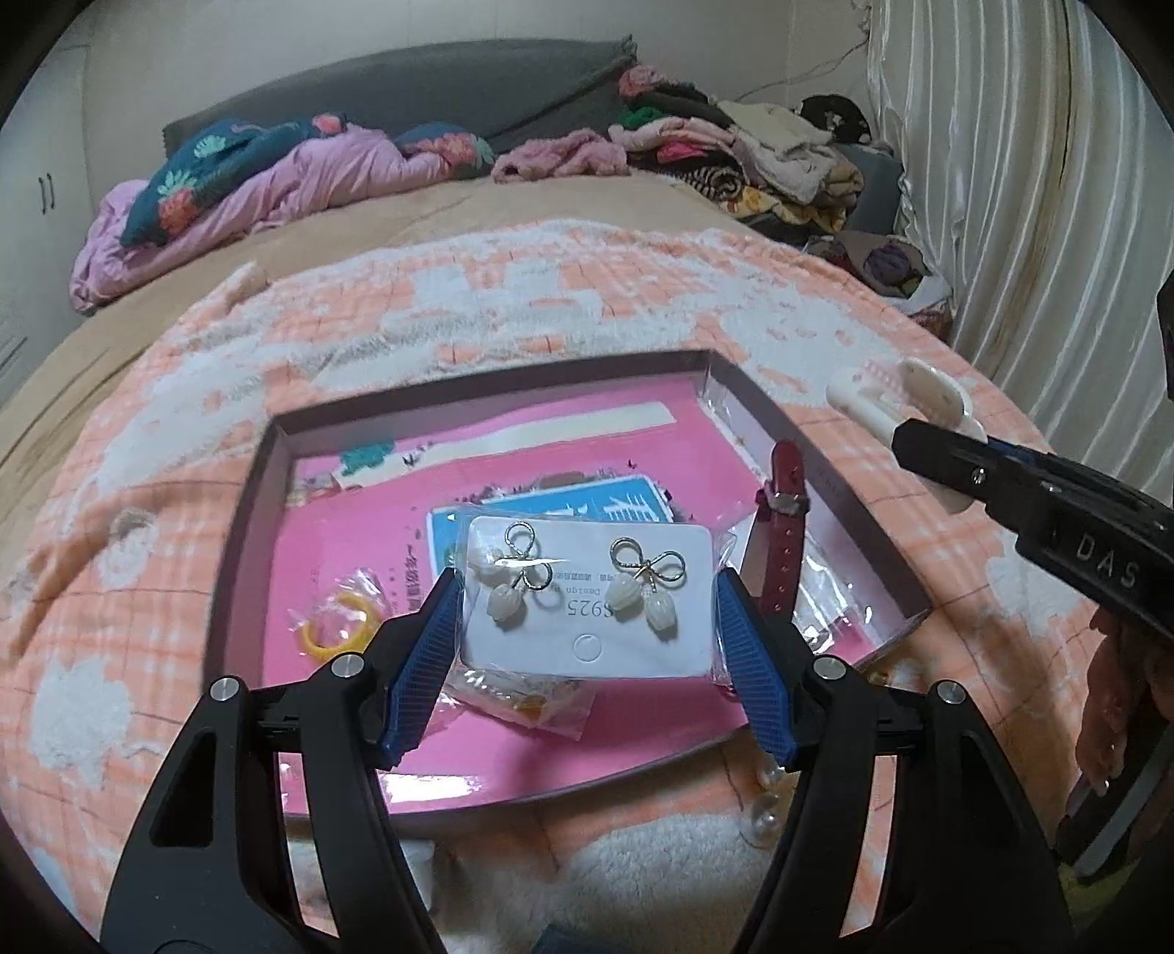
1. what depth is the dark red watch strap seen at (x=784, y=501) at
approx. 6.1 inches
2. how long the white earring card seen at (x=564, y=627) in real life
approx. 2.4 inches
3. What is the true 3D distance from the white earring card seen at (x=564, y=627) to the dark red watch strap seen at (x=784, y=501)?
approx. 3.8 inches
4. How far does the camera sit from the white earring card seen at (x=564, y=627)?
approx. 4.1 inches
